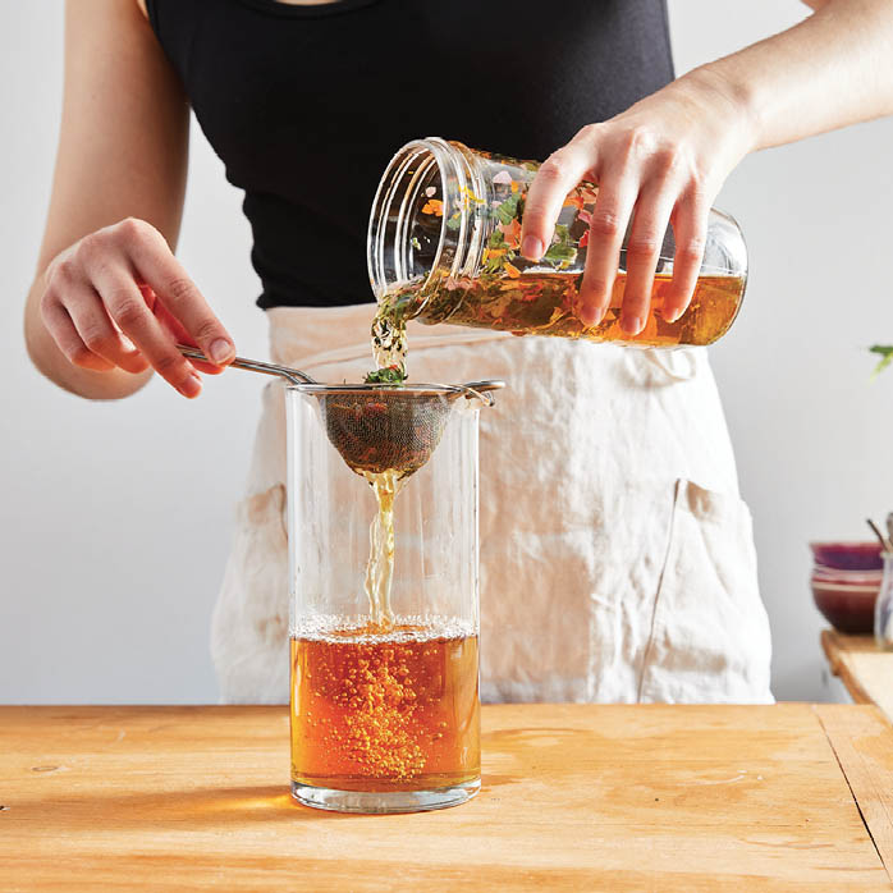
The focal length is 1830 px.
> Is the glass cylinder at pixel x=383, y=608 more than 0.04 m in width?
yep
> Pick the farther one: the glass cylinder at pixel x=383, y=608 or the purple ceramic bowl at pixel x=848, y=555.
the purple ceramic bowl
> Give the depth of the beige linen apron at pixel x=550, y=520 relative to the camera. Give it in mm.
~1154 mm
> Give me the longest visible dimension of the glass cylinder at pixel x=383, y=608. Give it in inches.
~7.8 in
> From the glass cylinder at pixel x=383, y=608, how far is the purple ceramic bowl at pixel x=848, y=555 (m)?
~1.173 m
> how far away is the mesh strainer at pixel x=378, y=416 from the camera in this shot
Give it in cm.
~85.0 cm
